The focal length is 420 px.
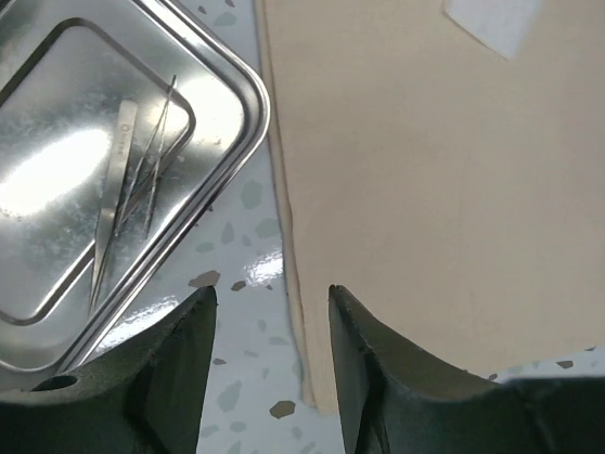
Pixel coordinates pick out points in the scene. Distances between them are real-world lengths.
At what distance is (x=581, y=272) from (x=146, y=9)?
379mm

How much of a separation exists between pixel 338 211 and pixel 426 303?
0.102 metres

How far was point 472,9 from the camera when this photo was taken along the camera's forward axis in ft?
0.942

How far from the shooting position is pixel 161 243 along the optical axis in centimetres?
26.8

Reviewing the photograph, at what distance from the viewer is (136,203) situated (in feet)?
0.849

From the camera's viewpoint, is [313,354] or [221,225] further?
[313,354]

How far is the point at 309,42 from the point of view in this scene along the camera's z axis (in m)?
0.264

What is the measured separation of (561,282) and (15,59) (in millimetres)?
416

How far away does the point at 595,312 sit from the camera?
0.364 metres

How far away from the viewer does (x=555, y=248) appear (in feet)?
1.121

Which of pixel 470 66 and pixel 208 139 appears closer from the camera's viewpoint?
pixel 208 139

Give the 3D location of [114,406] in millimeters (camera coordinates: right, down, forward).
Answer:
(-27, 26, 60)

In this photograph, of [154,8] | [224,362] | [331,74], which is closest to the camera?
[154,8]

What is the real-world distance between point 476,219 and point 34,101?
30.3cm

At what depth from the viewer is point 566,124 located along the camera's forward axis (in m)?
0.324

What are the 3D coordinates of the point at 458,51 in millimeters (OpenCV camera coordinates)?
(108, -122, 290)

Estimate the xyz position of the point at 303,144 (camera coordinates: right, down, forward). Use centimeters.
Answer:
(0.0, -5.4, 27.4)

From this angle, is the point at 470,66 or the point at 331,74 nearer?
the point at 331,74

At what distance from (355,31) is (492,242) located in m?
0.186

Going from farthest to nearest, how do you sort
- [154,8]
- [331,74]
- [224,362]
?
[224,362] → [331,74] → [154,8]

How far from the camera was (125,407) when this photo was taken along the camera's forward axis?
0.064 meters

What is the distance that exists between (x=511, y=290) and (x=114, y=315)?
0.295 meters

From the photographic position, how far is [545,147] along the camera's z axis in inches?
12.71
